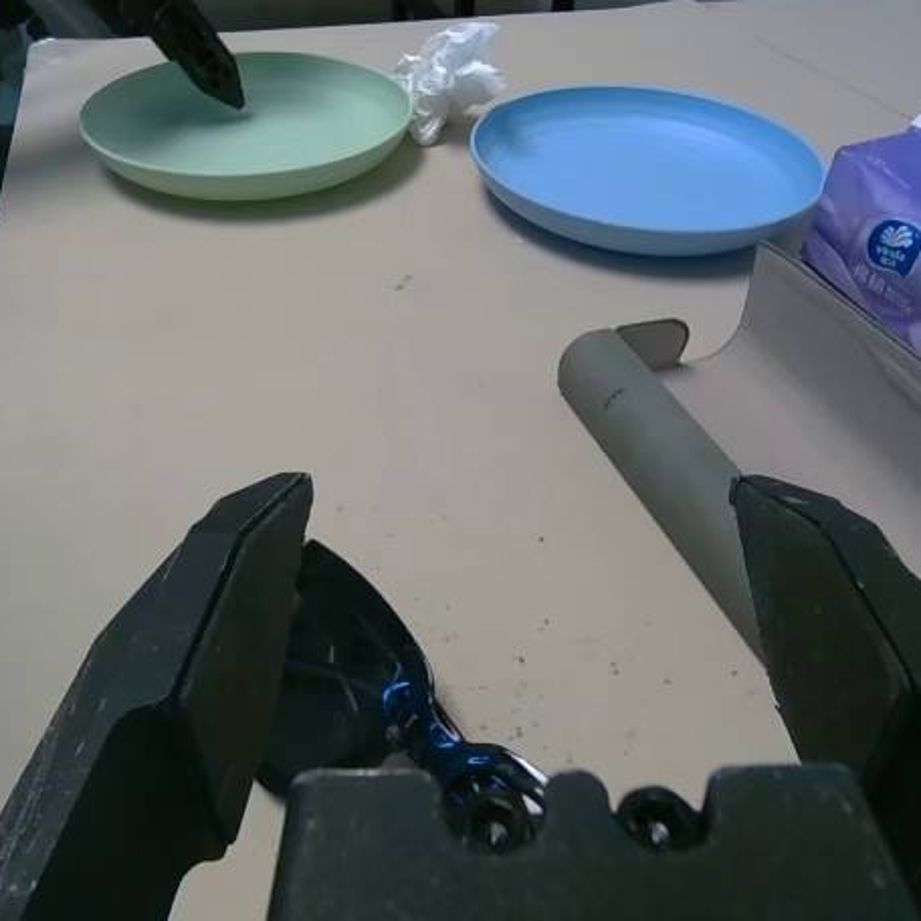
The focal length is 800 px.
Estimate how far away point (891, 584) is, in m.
0.087
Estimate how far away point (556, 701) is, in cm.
21.1
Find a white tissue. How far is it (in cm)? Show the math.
Pixel: (453, 77)
Opposite edges: (426, 42), (473, 106)
Apparent span = √((473 − 426)² + (106 − 42)²) = 79 px
Actual span ≈ 4.4 cm
Depth = focal length × actual span ÷ apparent span = 800 × 4.4 ÷ 79 = 44.6 cm
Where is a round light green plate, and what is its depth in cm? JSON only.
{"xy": [318, 122], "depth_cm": 49.7}
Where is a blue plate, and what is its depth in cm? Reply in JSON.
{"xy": [623, 168], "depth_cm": 44.6}
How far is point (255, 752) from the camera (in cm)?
9.7
